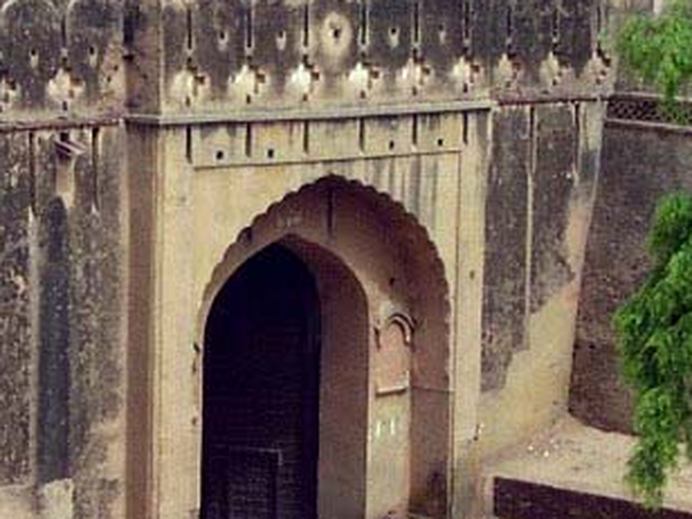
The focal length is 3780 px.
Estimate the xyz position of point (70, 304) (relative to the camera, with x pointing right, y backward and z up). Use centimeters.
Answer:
(-179, -2459, -29)

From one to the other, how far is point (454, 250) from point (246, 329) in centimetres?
183

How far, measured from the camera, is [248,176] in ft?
83.2

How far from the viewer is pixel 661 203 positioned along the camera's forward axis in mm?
25055

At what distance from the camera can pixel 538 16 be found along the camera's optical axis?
89.6ft

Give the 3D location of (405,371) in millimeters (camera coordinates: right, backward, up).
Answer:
(423, -27033, -801)

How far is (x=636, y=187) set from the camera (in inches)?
1097

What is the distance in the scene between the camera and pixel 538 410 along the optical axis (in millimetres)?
27906

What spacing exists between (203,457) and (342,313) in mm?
1641

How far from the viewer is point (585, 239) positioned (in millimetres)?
27999

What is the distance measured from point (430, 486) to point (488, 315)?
4.32 feet

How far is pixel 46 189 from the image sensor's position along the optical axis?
24.4m

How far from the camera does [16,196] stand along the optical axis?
79.4ft

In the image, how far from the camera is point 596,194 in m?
28.0

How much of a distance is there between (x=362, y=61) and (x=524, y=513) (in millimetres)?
3559

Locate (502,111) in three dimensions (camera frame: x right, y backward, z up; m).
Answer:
(1.12, -27.15, 1.06)
